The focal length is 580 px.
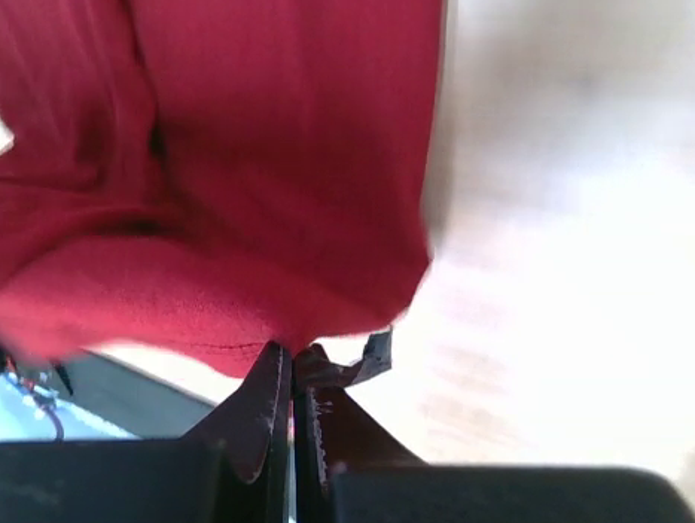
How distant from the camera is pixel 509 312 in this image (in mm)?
216

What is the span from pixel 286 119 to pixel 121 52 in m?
0.072

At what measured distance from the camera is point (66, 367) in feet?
1.581

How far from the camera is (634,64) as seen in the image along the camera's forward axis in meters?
0.149

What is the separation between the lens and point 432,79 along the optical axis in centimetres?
17.3

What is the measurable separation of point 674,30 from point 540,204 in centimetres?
5.8

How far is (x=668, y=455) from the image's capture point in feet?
0.731

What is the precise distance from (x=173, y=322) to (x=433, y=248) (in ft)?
0.317

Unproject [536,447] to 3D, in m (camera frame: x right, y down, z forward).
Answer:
(0.082, 0.081, 0.257)

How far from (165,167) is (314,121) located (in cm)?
7.7

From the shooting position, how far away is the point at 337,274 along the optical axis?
206 mm

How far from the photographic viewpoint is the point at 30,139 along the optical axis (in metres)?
0.277

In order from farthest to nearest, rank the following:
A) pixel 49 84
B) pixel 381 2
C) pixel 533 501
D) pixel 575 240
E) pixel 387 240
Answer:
pixel 49 84 → pixel 387 240 → pixel 575 240 → pixel 381 2 → pixel 533 501

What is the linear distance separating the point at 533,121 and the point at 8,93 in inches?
9.43

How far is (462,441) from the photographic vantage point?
0.280 m

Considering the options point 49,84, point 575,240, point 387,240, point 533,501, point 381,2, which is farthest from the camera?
point 49,84

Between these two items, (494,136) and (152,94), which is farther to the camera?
(152,94)

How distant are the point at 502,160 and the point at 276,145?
8.0 cm

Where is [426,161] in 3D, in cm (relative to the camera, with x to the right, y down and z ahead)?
(2.5, -3.2, 19.1)

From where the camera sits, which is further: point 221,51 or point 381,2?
point 221,51

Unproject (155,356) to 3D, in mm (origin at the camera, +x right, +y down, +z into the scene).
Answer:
(-132, 65, 388)

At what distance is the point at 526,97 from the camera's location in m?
0.166

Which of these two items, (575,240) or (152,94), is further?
(152,94)
